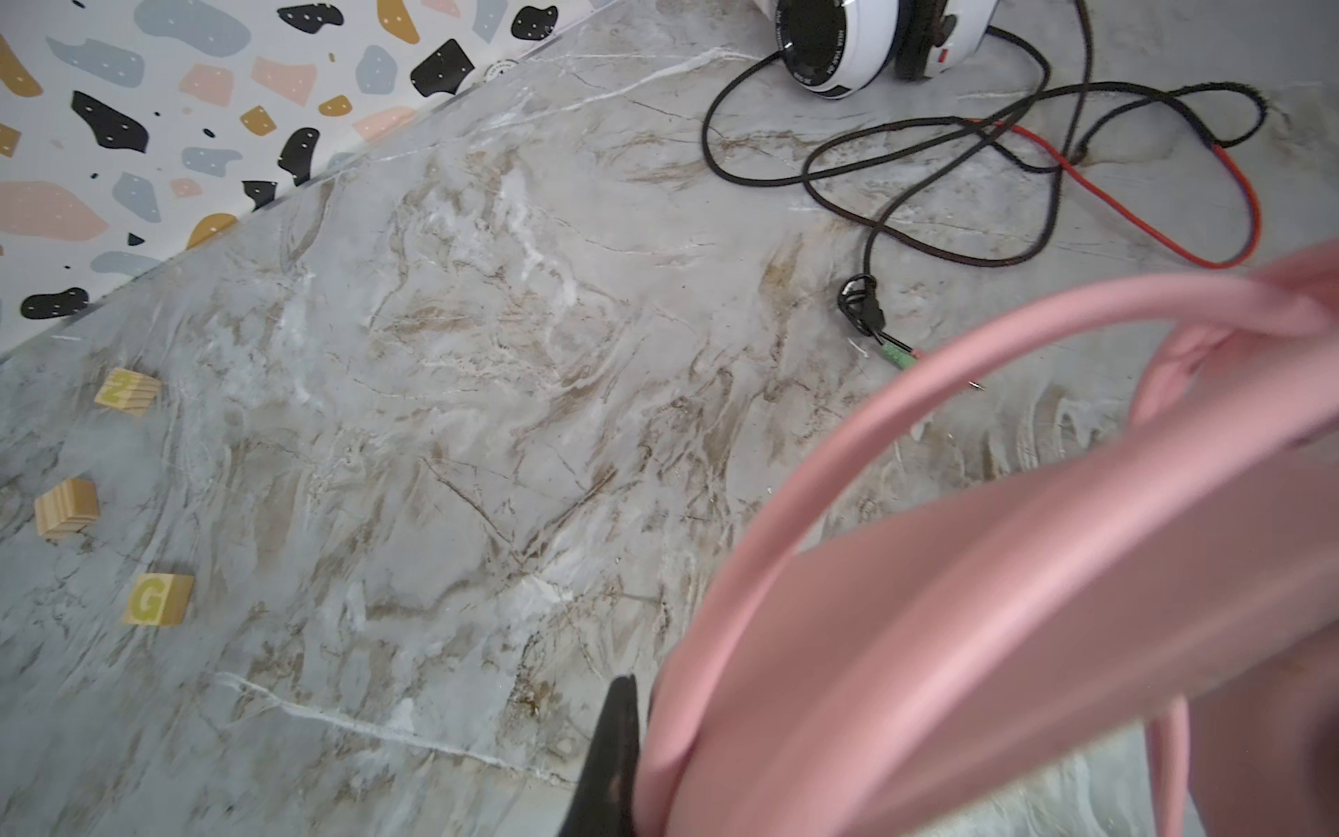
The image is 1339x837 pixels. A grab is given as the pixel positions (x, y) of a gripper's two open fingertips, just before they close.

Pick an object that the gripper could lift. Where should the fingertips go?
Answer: [[146, 652], [198, 554]]

